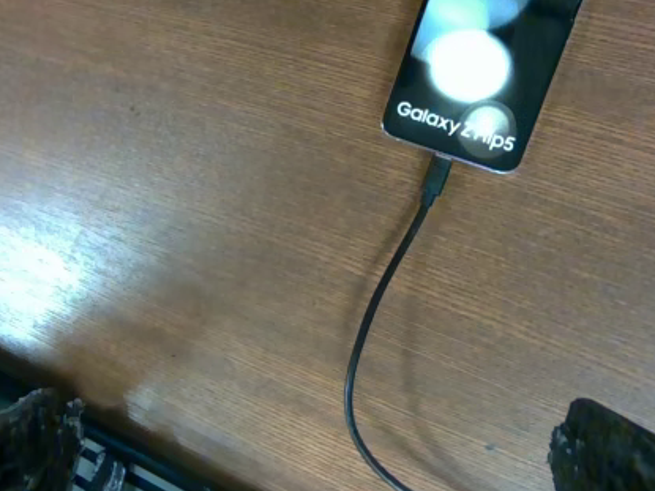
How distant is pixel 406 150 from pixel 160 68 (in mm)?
162

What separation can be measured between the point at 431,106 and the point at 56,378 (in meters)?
0.303

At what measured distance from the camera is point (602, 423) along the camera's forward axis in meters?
0.084

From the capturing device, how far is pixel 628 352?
0.246 metres

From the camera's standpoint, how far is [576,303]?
25.1cm

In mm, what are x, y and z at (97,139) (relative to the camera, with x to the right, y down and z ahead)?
(-150, -69, 328)

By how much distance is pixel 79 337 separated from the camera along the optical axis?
0.341 m

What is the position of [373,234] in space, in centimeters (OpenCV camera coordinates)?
(2.5, -0.6, 27.9)

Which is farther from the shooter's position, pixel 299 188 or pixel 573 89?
pixel 299 188

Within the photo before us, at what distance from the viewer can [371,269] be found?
0.281 meters

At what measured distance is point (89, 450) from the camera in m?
0.322

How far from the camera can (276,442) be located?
0.304 meters

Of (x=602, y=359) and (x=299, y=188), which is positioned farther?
(x=299, y=188)

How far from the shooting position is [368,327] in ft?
0.928

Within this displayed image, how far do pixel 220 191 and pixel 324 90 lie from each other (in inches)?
3.35

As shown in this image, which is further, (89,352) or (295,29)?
(89,352)

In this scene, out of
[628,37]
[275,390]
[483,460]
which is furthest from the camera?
[275,390]

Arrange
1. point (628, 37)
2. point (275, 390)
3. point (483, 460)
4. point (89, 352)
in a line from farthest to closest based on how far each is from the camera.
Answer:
point (89, 352)
point (275, 390)
point (483, 460)
point (628, 37)

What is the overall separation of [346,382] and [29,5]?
0.325 m

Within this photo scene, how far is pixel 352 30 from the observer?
0.276 meters

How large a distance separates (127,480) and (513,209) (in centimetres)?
28.2

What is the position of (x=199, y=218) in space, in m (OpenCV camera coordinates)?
(-0.077, -0.016, 0.309)

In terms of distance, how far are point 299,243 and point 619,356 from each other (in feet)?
0.561
